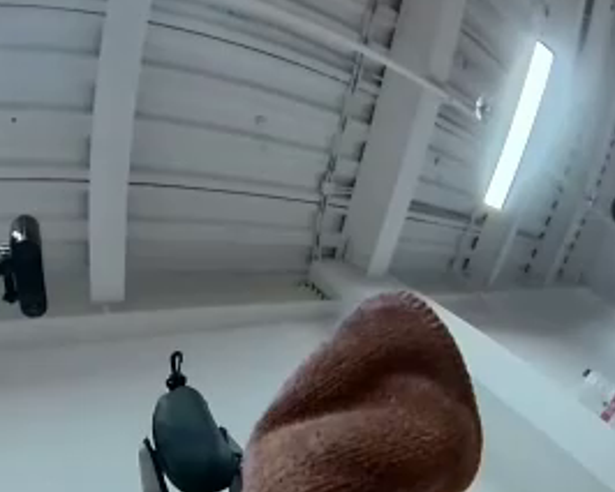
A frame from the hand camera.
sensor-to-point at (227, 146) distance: 178 centimetres
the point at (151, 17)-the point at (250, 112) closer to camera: the point at (151, 17)
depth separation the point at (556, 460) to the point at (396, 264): 181 centimetres
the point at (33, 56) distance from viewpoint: 117 centimetres
